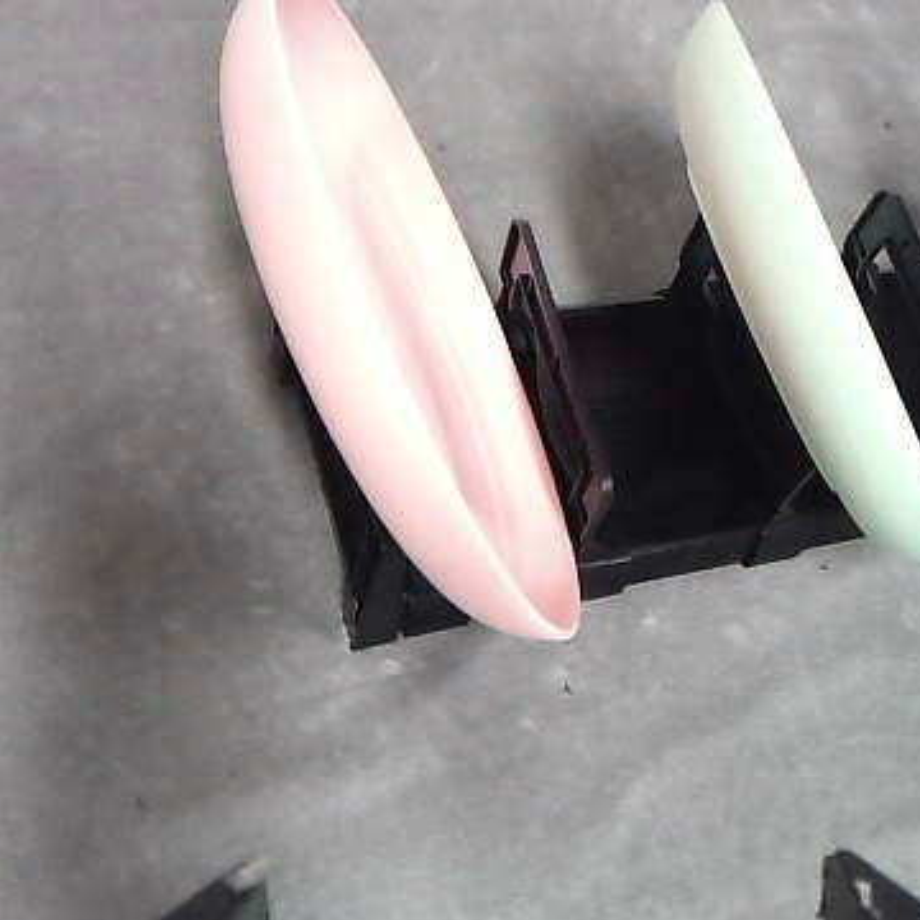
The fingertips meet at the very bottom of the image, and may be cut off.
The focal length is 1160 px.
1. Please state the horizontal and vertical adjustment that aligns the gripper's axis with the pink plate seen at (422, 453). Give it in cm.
3.0 left, 1.3 up
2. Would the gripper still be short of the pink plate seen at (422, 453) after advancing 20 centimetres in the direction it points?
no
